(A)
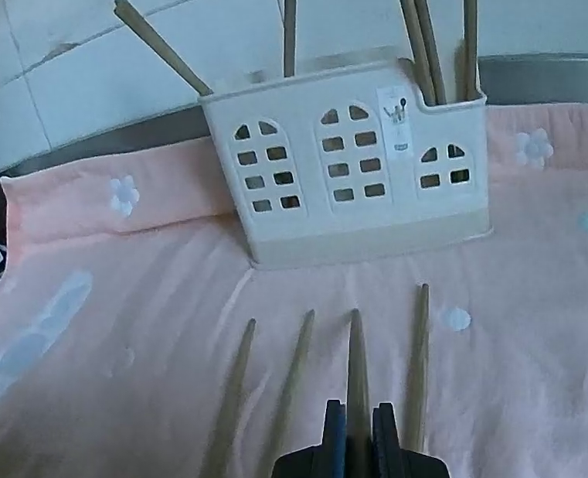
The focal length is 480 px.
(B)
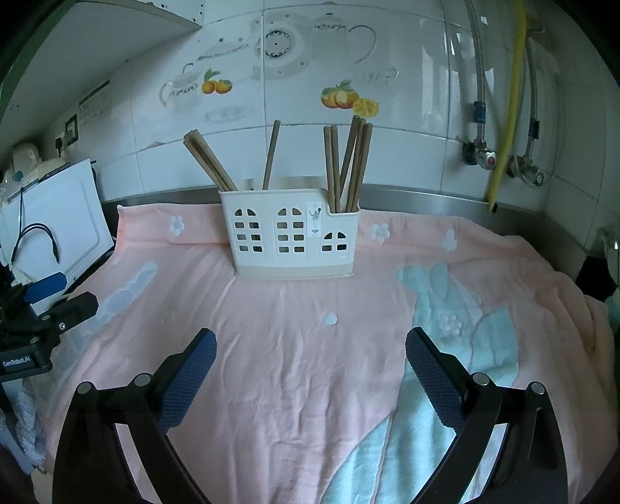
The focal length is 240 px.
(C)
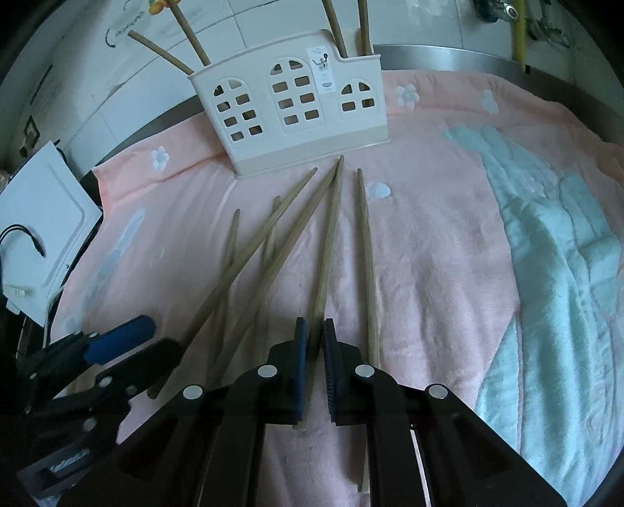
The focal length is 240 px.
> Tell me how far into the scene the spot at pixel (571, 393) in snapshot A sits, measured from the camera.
Around 7.9 inches
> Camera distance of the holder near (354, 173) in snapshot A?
Around 12.9 inches
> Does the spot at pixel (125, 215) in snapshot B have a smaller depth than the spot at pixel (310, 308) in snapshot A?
No
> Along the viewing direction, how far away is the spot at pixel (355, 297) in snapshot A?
Around 12.5 inches
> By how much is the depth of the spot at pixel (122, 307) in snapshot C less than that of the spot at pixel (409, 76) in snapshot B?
4.0 inches
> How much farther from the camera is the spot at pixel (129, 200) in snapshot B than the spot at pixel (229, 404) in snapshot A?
8.2 inches
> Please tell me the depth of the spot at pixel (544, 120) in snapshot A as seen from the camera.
Around 14.6 inches
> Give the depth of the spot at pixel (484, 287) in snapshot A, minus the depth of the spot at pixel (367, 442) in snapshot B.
4.9 inches
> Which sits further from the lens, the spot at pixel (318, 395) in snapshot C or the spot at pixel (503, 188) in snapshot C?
The spot at pixel (503, 188) in snapshot C
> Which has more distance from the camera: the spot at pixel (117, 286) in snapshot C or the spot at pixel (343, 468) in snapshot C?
The spot at pixel (117, 286) in snapshot C
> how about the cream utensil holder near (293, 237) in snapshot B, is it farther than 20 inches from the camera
No
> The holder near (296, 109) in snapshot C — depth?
Around 8.1 inches
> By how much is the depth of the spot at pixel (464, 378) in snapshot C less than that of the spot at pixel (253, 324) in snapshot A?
8.9 inches
